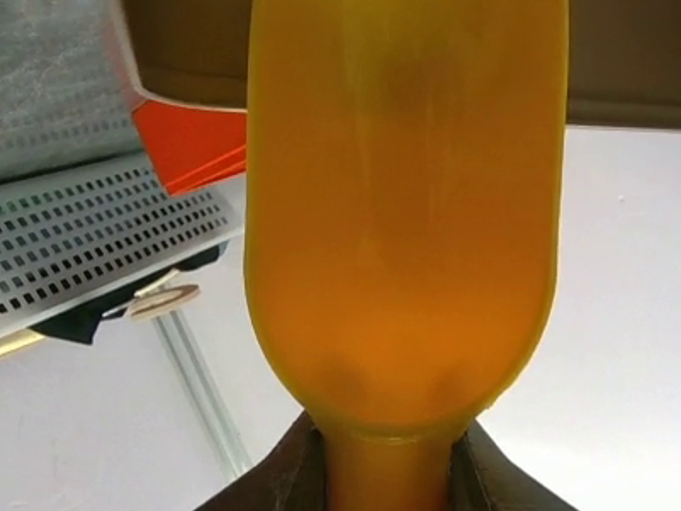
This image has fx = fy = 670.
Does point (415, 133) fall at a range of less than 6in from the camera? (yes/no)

yes

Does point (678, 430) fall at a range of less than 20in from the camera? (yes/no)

no

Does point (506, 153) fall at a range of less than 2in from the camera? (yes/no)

no

